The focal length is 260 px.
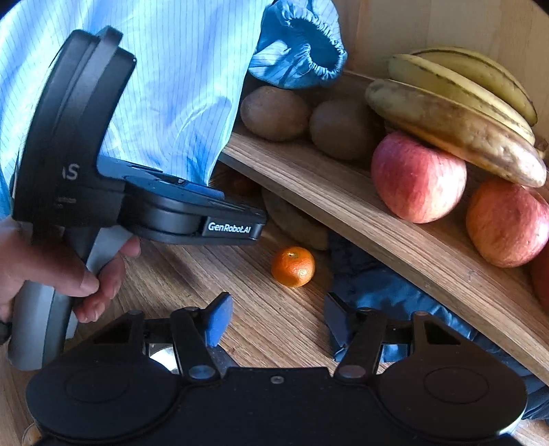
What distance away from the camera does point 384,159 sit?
139 millimetres

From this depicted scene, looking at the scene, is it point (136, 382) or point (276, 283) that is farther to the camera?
point (276, 283)

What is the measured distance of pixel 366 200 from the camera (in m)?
0.170

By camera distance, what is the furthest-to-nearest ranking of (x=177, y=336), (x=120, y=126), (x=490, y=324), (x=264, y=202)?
(x=264, y=202) > (x=120, y=126) > (x=490, y=324) > (x=177, y=336)

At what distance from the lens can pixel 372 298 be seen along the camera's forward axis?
0.159m

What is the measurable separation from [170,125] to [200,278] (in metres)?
0.130

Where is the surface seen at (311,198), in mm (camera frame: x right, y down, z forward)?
(22, -26, 172)

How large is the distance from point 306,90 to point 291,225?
124 millimetres

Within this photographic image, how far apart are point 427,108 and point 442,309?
4.66 inches

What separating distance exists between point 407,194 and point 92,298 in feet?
0.615

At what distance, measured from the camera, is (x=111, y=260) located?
12.0 cm

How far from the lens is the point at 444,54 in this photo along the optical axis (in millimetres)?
119

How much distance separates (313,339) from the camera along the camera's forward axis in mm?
170

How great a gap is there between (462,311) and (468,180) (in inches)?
3.45

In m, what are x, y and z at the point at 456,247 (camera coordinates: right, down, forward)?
(0.119, 0.007, 0.142)

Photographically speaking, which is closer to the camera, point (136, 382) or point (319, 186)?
point (136, 382)

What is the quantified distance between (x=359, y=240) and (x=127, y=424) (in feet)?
0.493

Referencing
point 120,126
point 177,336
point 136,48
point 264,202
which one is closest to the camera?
point 177,336

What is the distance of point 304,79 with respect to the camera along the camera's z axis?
0.183 metres

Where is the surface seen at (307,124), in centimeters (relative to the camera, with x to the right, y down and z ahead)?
(2.4, -9.7, 20.4)

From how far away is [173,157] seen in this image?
208 millimetres

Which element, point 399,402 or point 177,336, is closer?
point 399,402

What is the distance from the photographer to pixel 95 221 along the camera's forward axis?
78 millimetres
